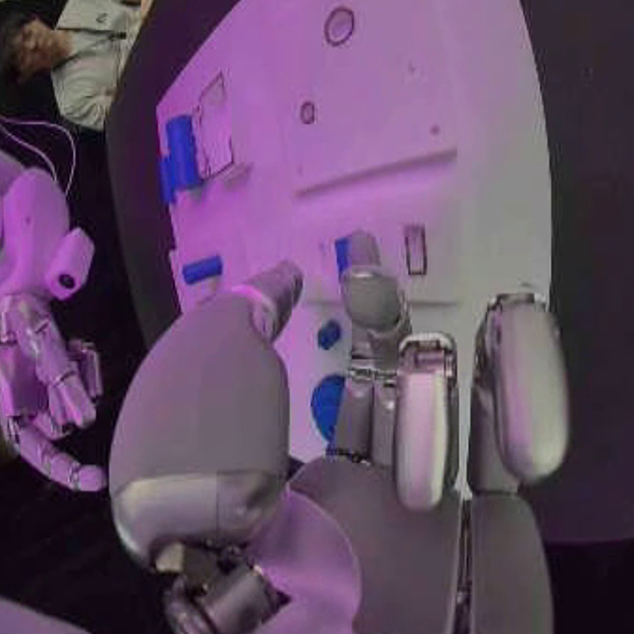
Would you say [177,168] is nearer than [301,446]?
Yes

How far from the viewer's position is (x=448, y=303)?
144 mm

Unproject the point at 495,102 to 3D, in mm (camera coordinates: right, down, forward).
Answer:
(91, -89, 95)

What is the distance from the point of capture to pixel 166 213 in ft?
0.994

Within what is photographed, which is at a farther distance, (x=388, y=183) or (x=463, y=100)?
(x=388, y=183)

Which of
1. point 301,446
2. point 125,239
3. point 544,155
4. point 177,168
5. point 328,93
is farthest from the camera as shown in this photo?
point 125,239

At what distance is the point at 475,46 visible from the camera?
0.296ft

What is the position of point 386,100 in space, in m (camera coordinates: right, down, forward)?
(0.038, -0.097, 0.122)

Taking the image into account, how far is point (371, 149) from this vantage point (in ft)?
0.445

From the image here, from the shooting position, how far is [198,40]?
195 millimetres

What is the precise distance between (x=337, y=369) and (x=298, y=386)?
5.2cm

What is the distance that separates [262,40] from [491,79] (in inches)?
6.57

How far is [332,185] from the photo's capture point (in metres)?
0.163

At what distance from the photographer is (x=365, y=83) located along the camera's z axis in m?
0.125

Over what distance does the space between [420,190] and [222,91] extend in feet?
0.547

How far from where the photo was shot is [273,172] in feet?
0.611

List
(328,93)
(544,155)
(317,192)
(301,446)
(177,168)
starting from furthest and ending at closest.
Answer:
1. (301,446)
2. (177,168)
3. (317,192)
4. (328,93)
5. (544,155)

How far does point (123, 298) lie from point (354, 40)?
0.575m

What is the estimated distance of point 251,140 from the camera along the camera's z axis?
190 mm

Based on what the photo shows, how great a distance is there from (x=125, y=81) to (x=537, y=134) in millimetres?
569

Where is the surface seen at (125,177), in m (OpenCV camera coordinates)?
(-0.354, -0.202, 0.372)

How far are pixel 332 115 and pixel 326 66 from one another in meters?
0.028

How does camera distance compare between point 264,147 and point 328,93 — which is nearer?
point 328,93
